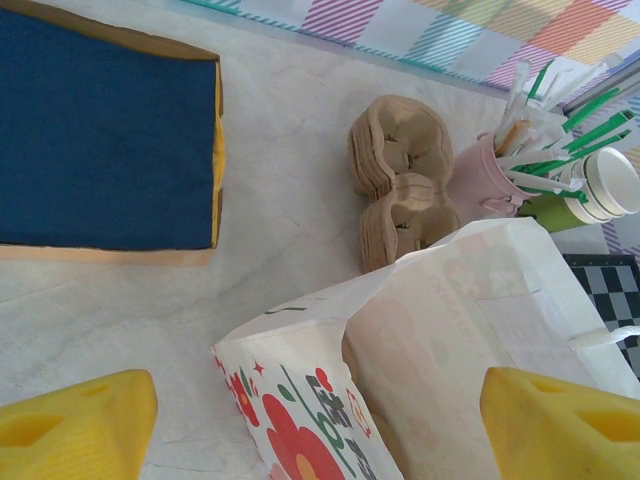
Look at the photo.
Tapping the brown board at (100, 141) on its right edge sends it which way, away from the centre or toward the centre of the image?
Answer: Away from the centre
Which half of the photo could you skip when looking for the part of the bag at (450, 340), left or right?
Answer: Left
